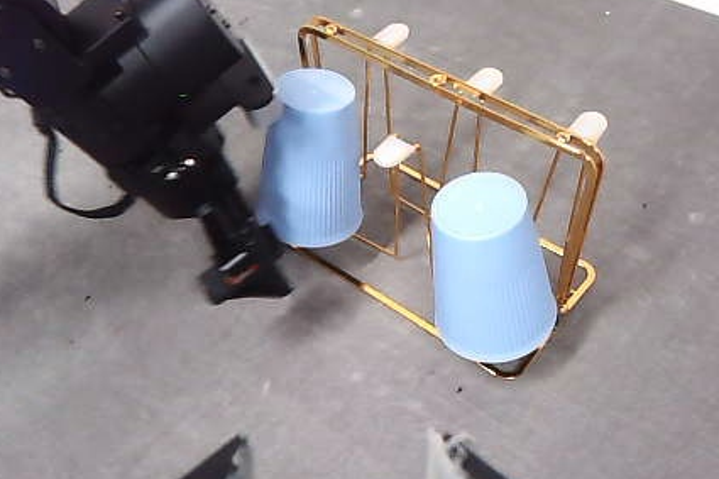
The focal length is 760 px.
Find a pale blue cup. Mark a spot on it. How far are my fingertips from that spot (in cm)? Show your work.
Where the fingertips would meet: at (352, 454), depth ≈ 13.4 cm
Pale blue cup: at (496, 310), depth ≈ 46.5 cm
Forward = object depth - fingertip depth = 46.5 - 13.4 = 33.1 cm
Right of the fingertips ≈ 8.7 cm
Down from the fingertips ≈ -2.4 cm
Total distance = sqrt(forward^2 + right^2 + down^2) = sqrt(33.1^2 + 8.7^2 + (-2.4)^2) = 34.3 cm
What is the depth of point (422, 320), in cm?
57.1
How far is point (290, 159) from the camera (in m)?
0.49
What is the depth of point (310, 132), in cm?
47.4
